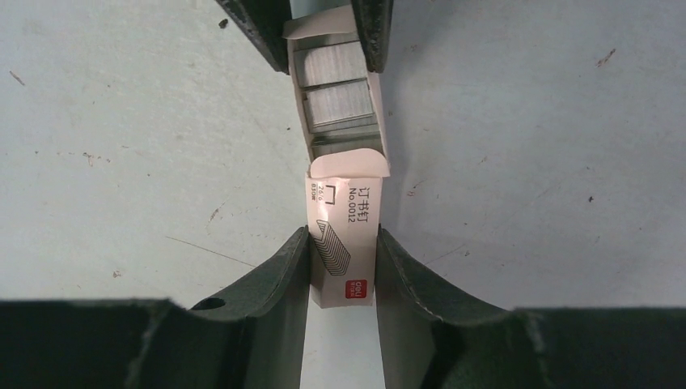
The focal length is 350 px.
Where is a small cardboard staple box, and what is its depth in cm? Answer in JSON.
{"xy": [336, 88], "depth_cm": 12.0}
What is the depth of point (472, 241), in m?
0.150
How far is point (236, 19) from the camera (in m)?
0.094
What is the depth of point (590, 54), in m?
0.123
